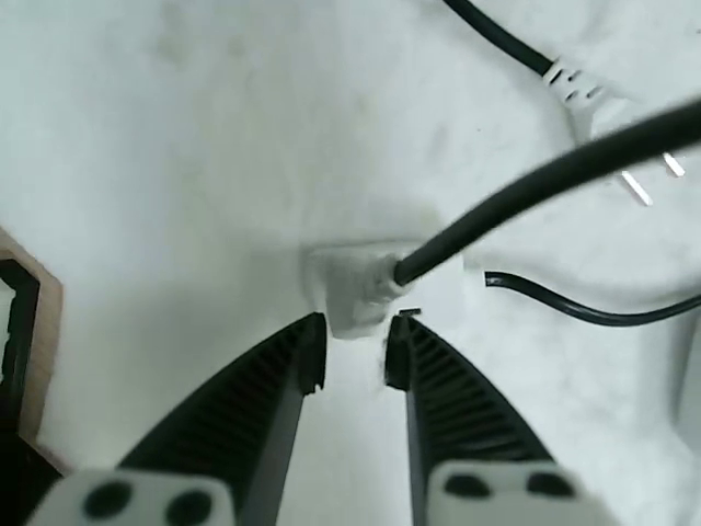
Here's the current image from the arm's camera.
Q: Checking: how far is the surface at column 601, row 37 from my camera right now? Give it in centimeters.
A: It's about 15.5 cm away.
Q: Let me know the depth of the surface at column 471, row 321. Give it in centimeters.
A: Roughly 17.0 cm.
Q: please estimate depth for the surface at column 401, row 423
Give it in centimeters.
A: Somewhere near 17.6 cm.
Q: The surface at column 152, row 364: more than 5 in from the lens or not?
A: Yep.
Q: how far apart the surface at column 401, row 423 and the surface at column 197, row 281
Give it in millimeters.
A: About 87 mm, straight-line.
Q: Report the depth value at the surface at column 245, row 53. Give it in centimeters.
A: Estimated at 15.8 cm.
